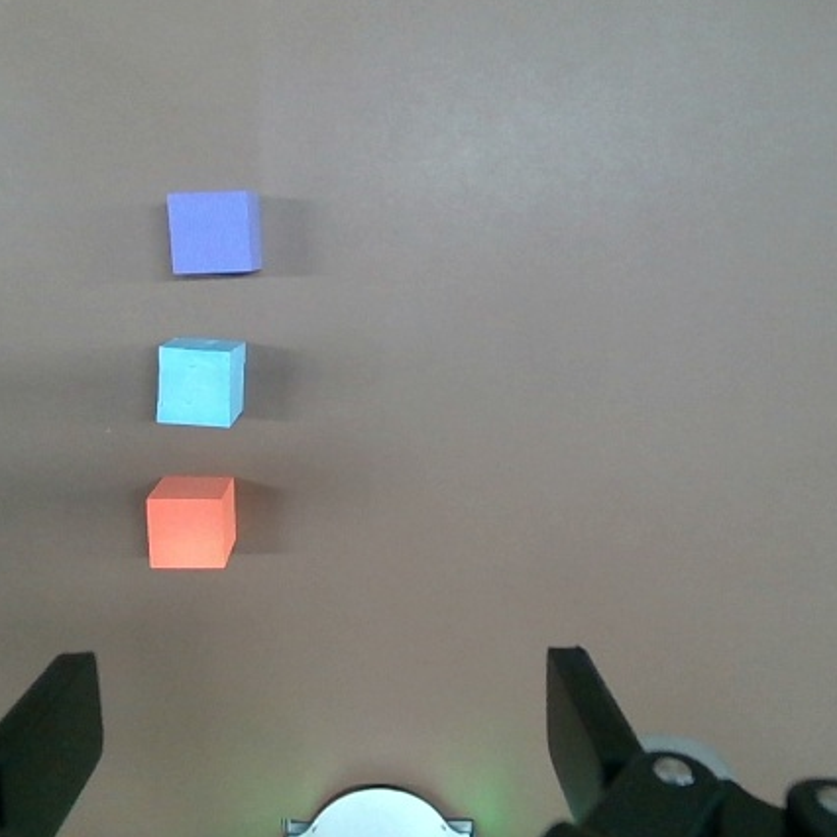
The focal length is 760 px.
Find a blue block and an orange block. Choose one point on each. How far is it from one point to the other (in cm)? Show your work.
Blue block: pixel (215, 226), depth ~ 57.1 cm
Orange block: pixel (193, 529), depth ~ 62.2 cm
Difference in the image plane ~ 23.9 cm
Depth difference = 62.2 - 57.1 = 5.1 cm
Total distance = sqrt(difference in the image plane**2 + depth difference**2) = sqrt(23.9**2 + 5.1**2) = 24.4 cm
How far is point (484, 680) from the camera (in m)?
0.713
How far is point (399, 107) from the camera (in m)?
0.609
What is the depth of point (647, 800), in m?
0.098
